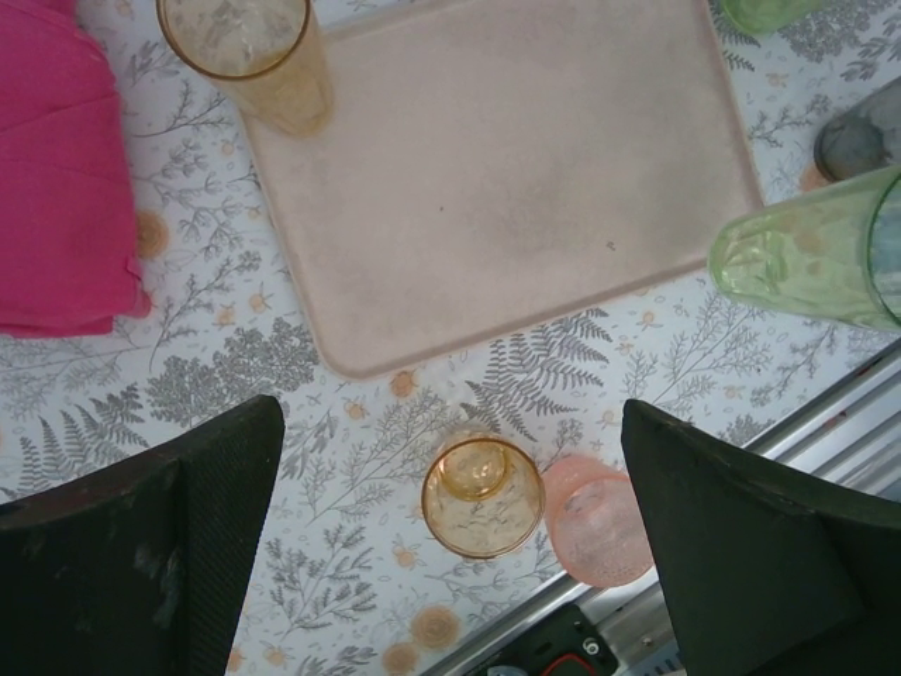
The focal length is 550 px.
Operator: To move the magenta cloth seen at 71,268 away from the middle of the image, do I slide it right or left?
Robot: left
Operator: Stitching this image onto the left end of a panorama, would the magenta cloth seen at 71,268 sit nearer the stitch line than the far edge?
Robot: no
